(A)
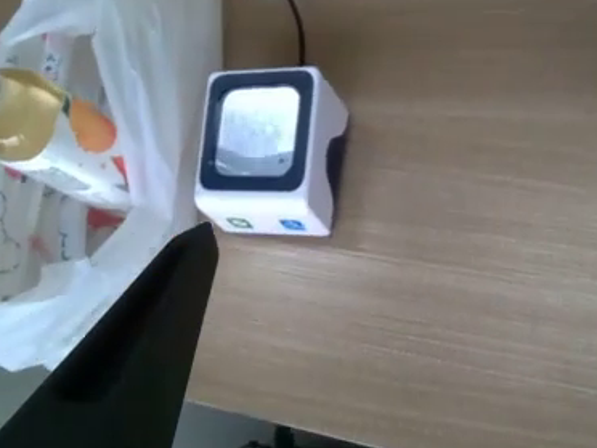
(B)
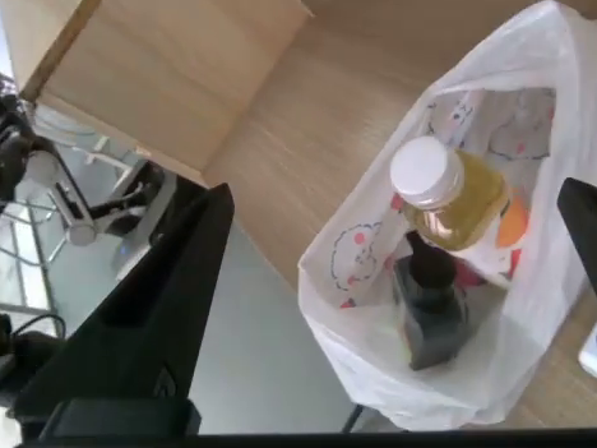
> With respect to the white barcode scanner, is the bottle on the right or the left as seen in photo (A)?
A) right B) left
B
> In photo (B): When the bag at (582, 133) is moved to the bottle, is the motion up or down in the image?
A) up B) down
B
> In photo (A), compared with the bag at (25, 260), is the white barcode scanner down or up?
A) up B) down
A
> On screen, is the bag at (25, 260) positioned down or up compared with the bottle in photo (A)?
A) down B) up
A
